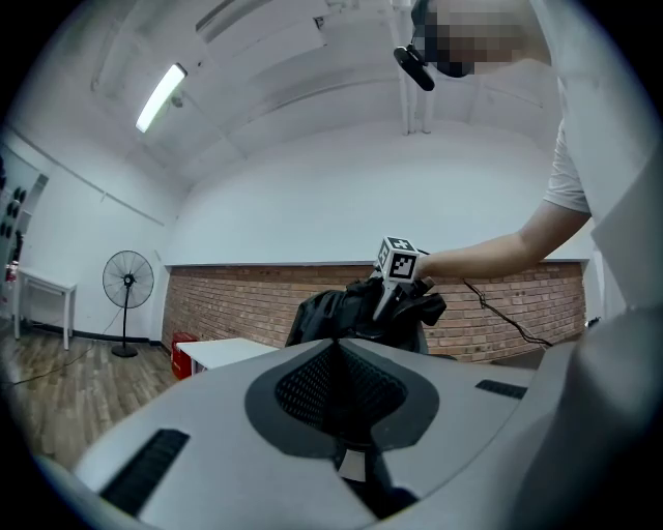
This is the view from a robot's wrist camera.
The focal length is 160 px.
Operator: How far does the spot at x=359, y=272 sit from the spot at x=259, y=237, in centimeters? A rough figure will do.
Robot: approx. 94cm
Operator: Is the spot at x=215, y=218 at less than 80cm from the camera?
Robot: no
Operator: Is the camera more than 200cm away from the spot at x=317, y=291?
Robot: no
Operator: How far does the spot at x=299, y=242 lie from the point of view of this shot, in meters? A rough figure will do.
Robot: approx. 1.20m
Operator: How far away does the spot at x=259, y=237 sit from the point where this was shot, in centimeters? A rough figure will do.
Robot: approx. 133cm
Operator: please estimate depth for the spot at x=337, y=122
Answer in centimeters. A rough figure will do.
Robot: approx. 142cm
